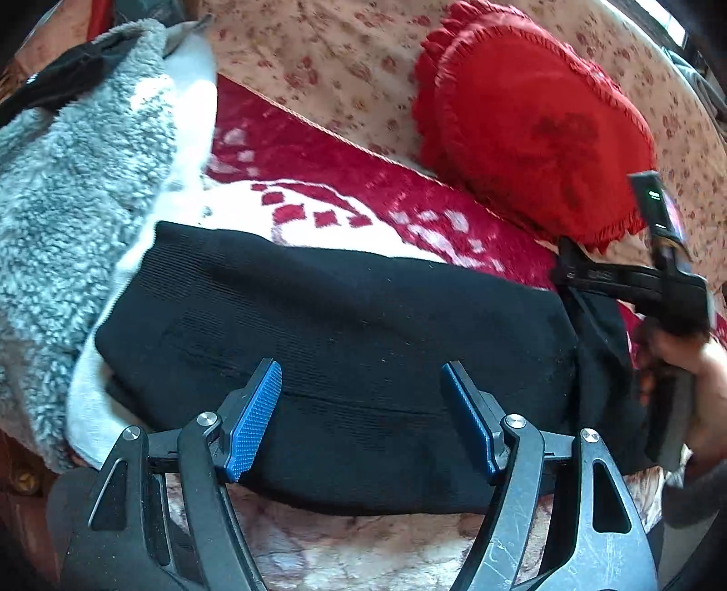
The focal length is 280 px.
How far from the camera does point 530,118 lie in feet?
0.776

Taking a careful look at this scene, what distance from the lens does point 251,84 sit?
30.8cm

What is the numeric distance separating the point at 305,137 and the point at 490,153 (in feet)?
0.743

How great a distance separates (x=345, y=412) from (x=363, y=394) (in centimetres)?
1.3

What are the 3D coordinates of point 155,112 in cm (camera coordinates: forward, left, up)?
(16.3, 19.0, 17.2)

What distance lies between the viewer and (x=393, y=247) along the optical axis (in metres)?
0.215

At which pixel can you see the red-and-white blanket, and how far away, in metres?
(363,200), 0.253 metres

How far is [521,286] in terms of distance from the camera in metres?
0.185

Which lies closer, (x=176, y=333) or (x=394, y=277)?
(x=176, y=333)

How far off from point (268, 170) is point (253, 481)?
28.1cm

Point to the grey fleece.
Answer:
(68, 191)

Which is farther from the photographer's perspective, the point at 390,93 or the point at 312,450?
the point at 390,93

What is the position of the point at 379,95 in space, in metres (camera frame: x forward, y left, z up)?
(0.352, -0.031, 0.314)

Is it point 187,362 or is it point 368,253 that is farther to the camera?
point 368,253

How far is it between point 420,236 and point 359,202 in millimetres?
69

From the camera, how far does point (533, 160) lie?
0.268 metres

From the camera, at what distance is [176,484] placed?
11.2cm

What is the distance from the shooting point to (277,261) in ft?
0.510

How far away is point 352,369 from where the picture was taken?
0.451ft
